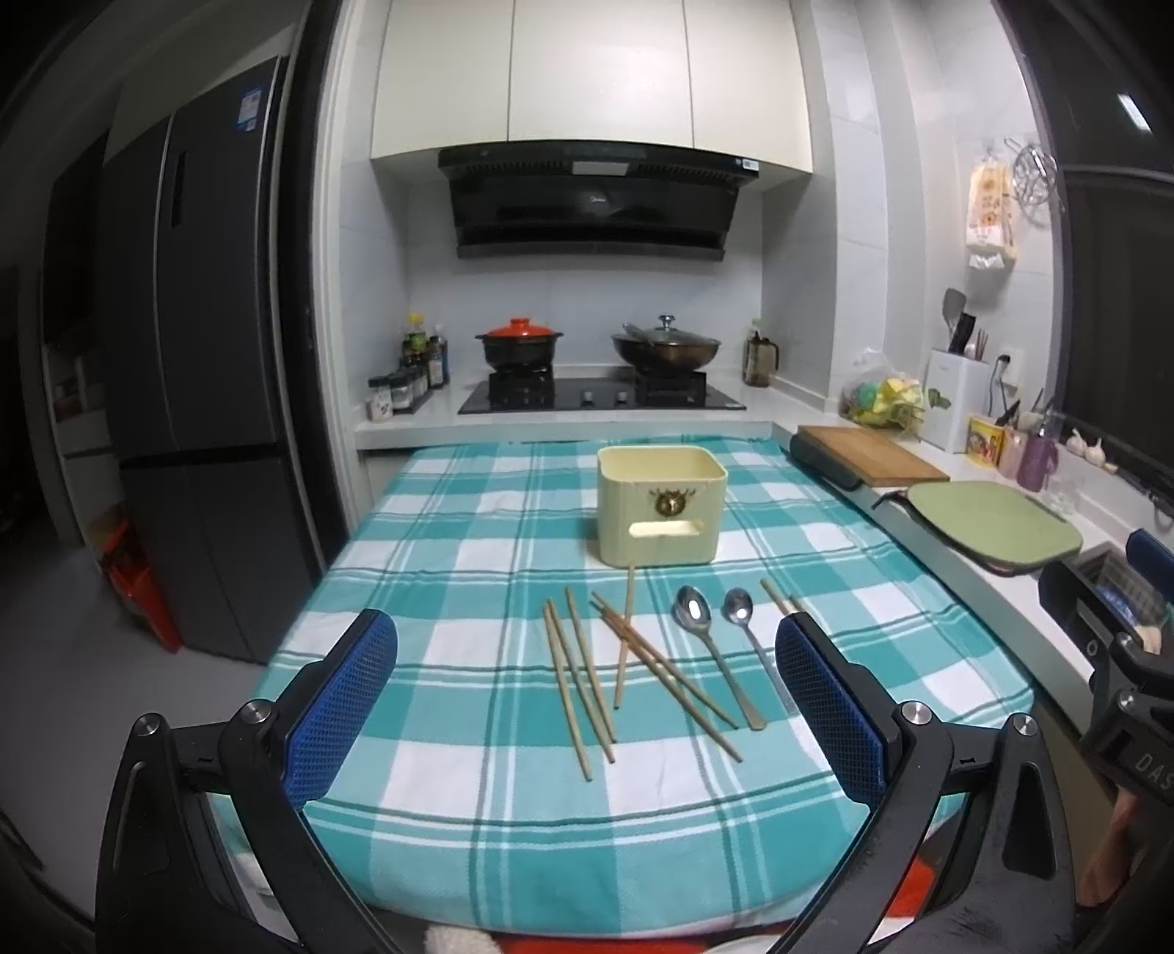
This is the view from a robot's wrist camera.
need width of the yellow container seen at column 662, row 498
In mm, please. Something like 161mm.
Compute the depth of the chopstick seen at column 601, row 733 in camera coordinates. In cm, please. 34.5cm from the camera.
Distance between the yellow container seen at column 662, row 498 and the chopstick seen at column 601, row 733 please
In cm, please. ~29.2cm
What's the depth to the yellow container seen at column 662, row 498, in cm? 54.7cm.
